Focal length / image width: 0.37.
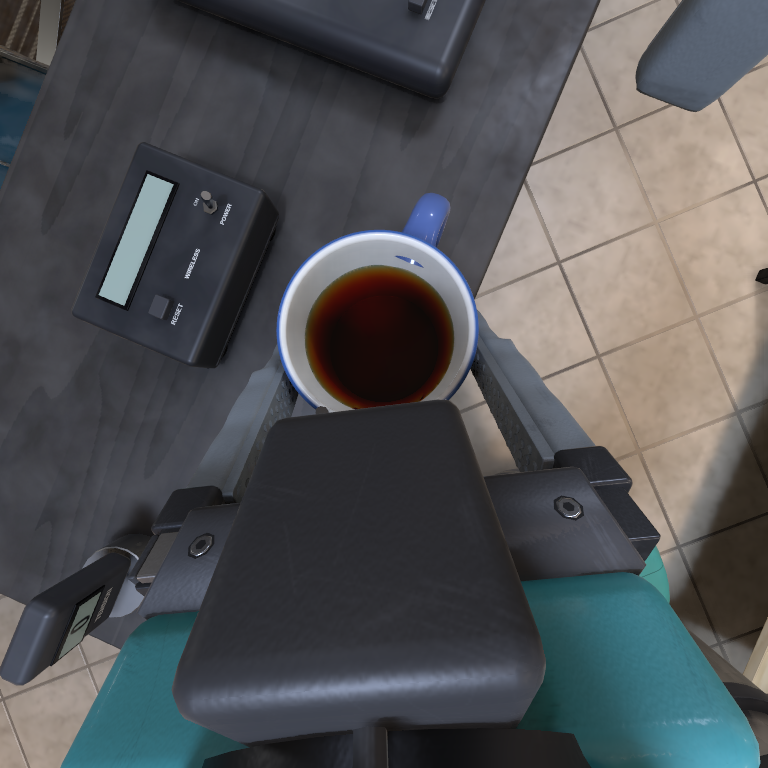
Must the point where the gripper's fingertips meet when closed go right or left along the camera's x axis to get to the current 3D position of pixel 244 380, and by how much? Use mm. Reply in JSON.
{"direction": "left", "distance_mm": 124}

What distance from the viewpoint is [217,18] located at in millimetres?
288

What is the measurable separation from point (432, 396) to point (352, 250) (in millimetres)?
70

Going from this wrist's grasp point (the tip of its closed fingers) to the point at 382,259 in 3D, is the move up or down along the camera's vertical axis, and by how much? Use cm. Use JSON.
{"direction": "up", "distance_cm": 3.0}

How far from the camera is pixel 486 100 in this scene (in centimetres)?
27.9

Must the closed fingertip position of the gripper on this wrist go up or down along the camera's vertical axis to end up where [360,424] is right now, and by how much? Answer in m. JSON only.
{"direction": "down", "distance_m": 0.033}

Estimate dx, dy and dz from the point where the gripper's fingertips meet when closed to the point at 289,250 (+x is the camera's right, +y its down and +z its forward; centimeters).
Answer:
(-8.3, -9.4, 11.9)

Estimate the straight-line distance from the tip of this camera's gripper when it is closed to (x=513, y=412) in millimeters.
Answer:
90

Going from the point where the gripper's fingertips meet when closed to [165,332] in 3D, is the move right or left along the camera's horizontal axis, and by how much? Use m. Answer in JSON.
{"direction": "left", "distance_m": 0.166}

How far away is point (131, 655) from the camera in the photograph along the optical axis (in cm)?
4.5

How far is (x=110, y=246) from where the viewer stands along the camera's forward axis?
24.5cm

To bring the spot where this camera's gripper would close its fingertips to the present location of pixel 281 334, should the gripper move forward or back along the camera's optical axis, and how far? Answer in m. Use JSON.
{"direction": "back", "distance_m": 0.042}

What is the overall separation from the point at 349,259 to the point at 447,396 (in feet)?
0.240

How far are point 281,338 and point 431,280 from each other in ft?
0.236

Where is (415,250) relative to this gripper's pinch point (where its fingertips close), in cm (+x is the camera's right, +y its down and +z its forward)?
(1.5, -2.7, -3.9)

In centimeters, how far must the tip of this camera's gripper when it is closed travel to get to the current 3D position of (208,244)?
17.2

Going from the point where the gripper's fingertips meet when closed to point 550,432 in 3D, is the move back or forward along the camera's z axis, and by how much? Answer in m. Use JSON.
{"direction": "back", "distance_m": 0.083}

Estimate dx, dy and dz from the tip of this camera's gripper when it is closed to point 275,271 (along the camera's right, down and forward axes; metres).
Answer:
(-0.096, -0.075, 0.119)

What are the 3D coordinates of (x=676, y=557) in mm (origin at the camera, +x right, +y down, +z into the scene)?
(878, 521, 949)

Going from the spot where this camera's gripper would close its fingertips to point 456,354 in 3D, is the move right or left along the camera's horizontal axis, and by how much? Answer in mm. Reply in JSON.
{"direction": "right", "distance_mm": 34}
